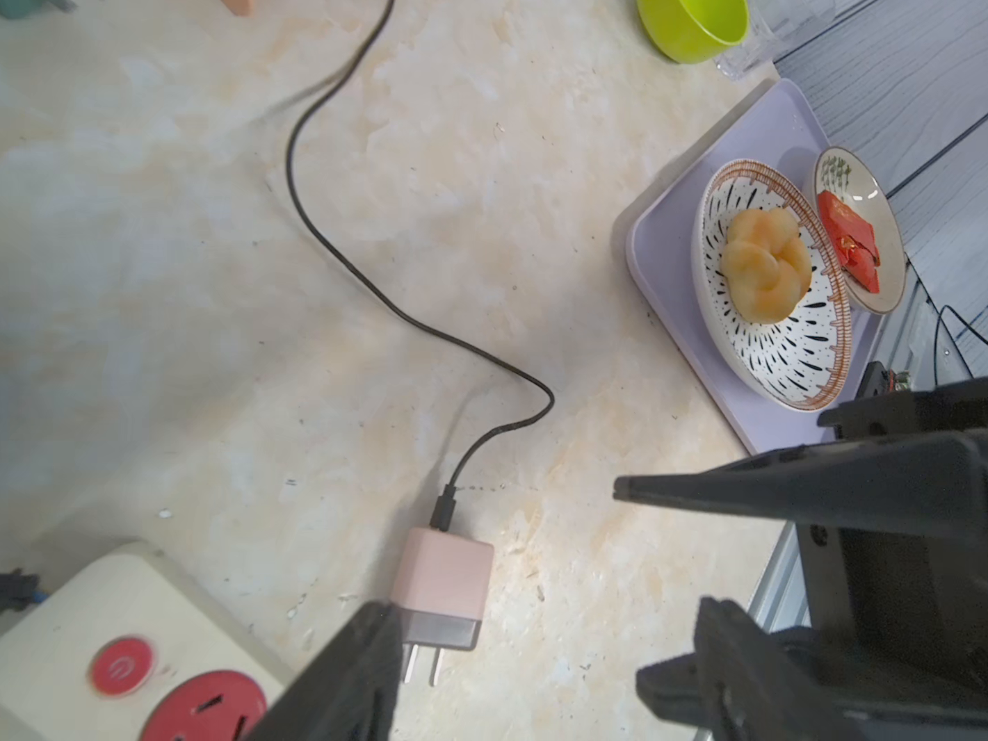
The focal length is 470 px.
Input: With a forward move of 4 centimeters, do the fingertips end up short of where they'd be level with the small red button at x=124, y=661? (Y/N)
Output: N.
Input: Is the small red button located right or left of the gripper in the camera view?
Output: left
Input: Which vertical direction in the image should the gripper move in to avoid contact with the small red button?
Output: up
